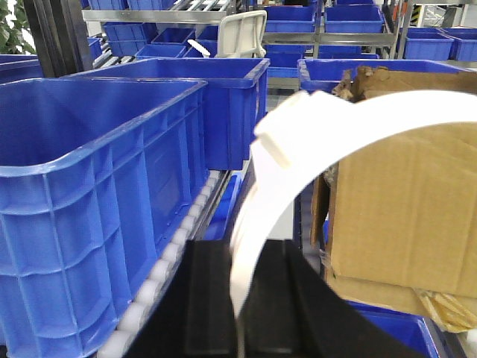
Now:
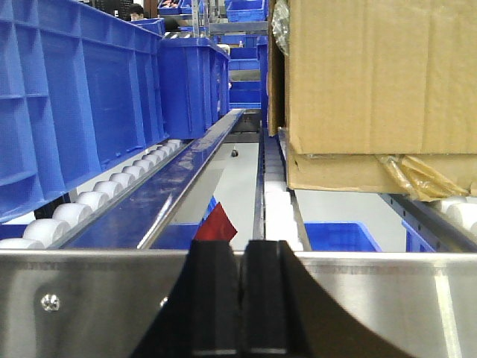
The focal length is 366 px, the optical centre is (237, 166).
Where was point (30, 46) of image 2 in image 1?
[105, 188]
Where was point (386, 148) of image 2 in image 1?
[421, 285]
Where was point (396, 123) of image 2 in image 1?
[433, 265]
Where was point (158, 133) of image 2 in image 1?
[201, 176]
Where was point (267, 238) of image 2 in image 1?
out of view
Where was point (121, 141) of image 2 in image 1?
[172, 209]
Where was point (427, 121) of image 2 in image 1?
[463, 268]
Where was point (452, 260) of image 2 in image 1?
out of view
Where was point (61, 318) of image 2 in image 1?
out of view
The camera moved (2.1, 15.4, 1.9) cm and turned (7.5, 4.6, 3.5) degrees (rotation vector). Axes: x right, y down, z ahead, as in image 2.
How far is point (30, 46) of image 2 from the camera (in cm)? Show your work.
Same point in image 1: (105, 188)
Lens distortion: small
Without the rotation = (105, 188) rotated by (-7.5, -4.6, -3.5) degrees = (71, 248)
Disparity in y = 248 - 46 = 202 px
Pixels from centre = 248 - 166 = 82 px
Depth = (focal length * move down - pixels from centre * move ahead) / disparity = (366 * 15.4 - 82 * 1.9) / 202 = (5636.4 - 155.8) / 202 = 5480.6 / 202 = 27.1 cm
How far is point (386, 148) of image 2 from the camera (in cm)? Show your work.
Same point in image 1: (421, 285)
Lens distortion: small
Without the rotation = (421, 285) rotated by (-7.5, -4.6, -3.5) degrees = (402, 324)
Disparity in y = 324 - 148 = 176 px
Pixels from centre = 324 - 166 = 158 px
Depth = (focal length * move down - pixels from centre * move ahead) / disparity = (366 * 15.4 - 158 * 1.9) / 176 = (5636.4 - 300.2) / 176 = 5336.2 / 176 = 30.3 cm
